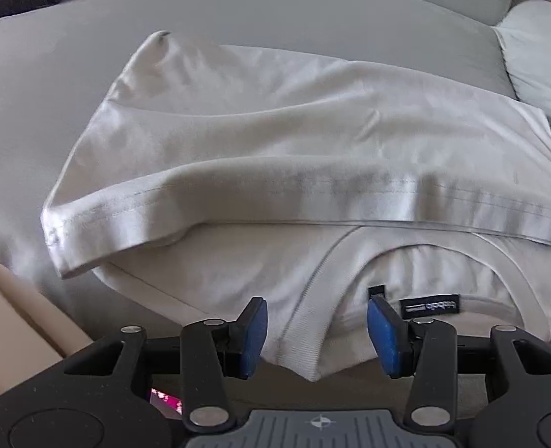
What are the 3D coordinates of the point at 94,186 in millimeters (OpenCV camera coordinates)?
(-105, -20, 199)

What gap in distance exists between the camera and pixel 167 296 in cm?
18.9

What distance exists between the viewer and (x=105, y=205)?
0.181 metres

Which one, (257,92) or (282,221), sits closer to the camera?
(282,221)

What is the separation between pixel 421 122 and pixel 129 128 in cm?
24.8

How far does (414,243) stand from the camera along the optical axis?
0.718ft

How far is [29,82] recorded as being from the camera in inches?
11.04

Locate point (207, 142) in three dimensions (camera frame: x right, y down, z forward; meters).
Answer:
(-0.046, -0.053, 0.244)

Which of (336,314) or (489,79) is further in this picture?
(489,79)

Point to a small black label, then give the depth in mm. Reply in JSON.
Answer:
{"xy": [430, 306], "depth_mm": 191}

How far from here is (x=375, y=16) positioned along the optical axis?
0.456m

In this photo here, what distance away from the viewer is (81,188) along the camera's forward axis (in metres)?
0.195

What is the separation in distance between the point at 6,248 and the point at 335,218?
210 millimetres

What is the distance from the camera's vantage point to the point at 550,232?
236mm

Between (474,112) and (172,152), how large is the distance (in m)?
0.311

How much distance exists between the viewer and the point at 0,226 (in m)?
0.197

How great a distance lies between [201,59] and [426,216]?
0.226m

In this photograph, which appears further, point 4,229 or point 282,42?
point 282,42
